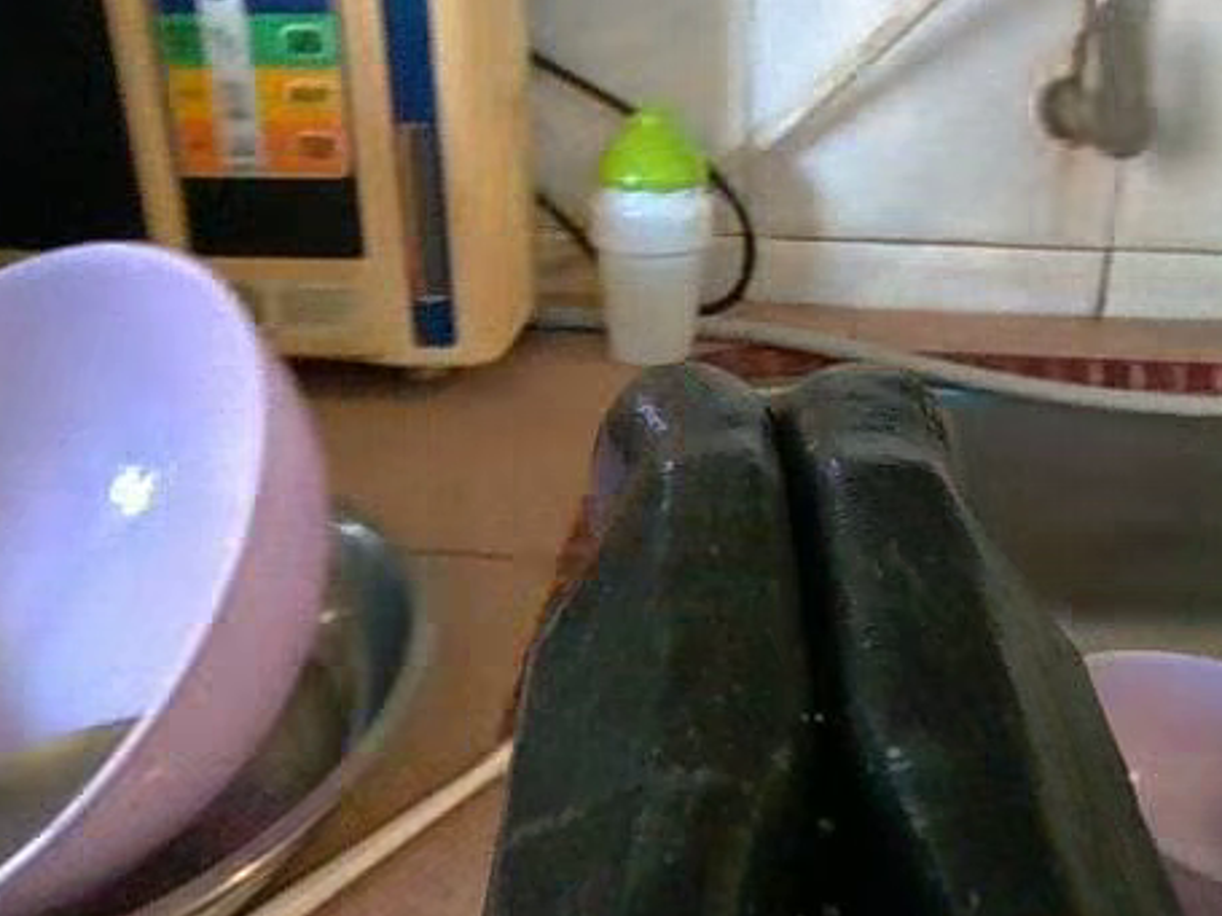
Q: In this image, is the green cap at column 653, row 151 narrower than 3 inches? (yes/no)
A: yes
Q: What's the camera depth reading for the shallow silver dish at column 350, row 702? Measure in inches. A rough figure will do.
A: 9 inches
Q: Distance, the shallow silver dish at column 350, row 702 to the green cap at column 653, row 151? Measure in inches. A rough figure will do.
A: 11 inches
